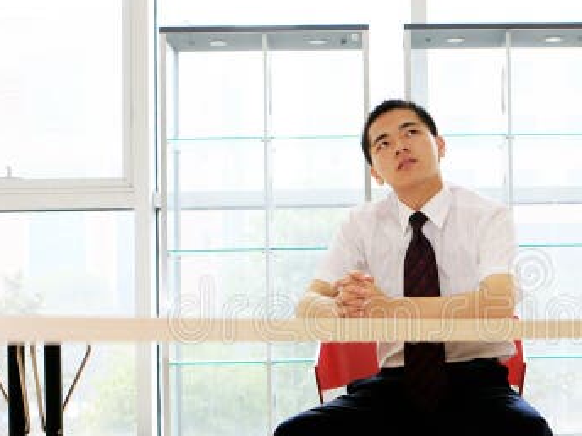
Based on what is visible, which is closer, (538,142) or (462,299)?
(462,299)

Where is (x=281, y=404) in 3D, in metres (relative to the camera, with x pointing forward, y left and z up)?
(4.65, 0.04, -0.81)

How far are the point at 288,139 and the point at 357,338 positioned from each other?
3.11m

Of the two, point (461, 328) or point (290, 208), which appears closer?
point (461, 328)

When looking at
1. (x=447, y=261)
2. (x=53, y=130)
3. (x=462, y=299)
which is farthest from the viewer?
(x=53, y=130)

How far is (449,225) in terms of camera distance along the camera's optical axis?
2.91 metres

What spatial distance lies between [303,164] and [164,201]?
2.17ft

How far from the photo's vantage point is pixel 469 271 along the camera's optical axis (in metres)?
2.86

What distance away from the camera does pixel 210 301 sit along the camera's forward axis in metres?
4.78

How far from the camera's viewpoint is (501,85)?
15.6ft

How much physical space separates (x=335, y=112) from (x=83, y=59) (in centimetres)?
140

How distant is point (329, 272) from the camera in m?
2.90

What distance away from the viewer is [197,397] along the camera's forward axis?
469cm

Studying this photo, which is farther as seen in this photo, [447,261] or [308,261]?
[308,261]

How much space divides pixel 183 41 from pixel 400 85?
3.76ft

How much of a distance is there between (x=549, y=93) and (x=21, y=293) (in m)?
2.75

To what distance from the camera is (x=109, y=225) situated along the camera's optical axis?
215 inches

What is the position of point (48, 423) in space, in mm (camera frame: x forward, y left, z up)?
(2955, 646, -553)

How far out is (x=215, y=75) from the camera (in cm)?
489

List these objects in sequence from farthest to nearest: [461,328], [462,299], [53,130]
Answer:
[53,130]
[462,299]
[461,328]

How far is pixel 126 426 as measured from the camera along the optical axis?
17.7ft

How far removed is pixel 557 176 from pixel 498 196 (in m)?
0.28

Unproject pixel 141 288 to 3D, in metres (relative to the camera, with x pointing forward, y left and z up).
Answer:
(5.33, 0.72, -0.34)
